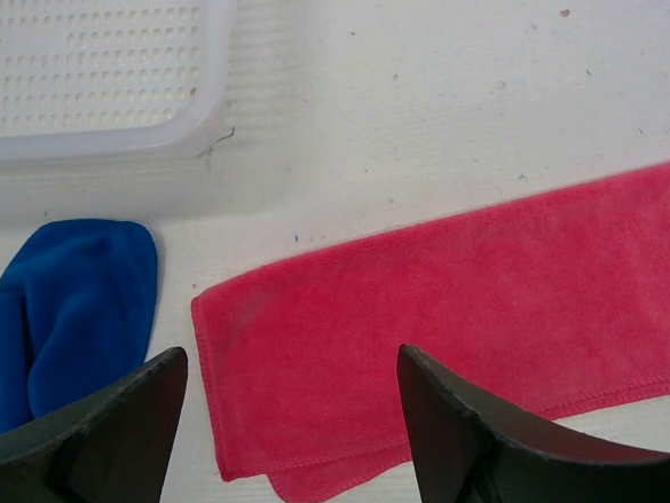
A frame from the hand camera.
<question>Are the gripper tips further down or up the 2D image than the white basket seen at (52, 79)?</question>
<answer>Down.</answer>
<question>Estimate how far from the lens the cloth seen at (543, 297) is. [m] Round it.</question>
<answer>0.29m.</answer>
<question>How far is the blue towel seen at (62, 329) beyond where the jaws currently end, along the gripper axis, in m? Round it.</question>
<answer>0.08m.</answer>
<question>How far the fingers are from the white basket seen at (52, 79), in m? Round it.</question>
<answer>0.31m.</answer>
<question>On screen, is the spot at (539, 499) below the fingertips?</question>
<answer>Yes.</answer>
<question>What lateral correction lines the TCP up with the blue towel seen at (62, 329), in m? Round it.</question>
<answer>Left: 0.15m.</answer>
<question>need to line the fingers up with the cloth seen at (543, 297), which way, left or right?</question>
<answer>Right.</answer>
